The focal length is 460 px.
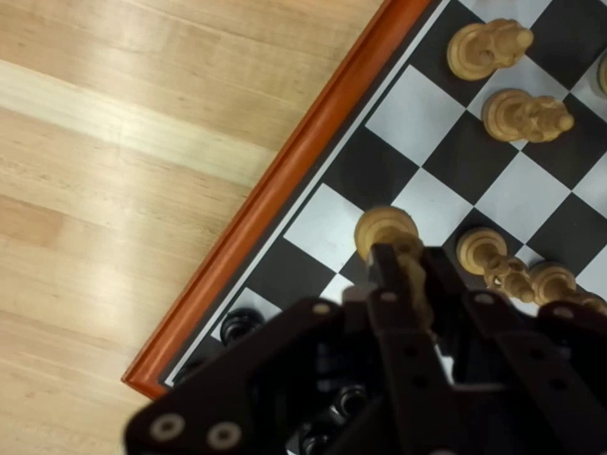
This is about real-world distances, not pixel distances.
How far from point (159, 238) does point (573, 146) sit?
251mm

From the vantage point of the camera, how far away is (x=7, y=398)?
0.33 m

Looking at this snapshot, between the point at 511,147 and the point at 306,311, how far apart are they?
189 mm

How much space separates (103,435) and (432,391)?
12.82 inches

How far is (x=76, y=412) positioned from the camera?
1.097 feet

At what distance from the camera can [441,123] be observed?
252 mm

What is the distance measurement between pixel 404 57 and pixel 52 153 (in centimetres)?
21.3

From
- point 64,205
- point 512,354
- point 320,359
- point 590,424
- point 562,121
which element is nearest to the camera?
point 590,424

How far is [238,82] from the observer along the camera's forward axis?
27.0cm

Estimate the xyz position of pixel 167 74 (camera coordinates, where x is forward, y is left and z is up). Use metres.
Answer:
(0.271, 0.078, 0.088)

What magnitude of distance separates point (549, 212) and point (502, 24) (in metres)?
0.12

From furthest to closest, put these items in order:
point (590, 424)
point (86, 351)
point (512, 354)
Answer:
point (86, 351) > point (512, 354) > point (590, 424)

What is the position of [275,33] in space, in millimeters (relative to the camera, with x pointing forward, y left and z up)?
(262, 15, 109)

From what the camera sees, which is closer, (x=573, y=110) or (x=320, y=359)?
(x=320, y=359)

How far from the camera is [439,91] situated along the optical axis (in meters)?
0.25

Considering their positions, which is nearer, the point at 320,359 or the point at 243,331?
the point at 320,359

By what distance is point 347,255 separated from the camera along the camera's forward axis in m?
0.28

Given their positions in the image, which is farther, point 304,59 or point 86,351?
point 86,351

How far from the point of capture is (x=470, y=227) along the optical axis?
26.6cm

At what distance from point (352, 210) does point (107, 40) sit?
169 mm

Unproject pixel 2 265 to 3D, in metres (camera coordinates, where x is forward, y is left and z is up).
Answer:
(0.308, 0.192, -0.025)

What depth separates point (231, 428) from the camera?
85 millimetres

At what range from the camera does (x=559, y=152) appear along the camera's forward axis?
0.25m
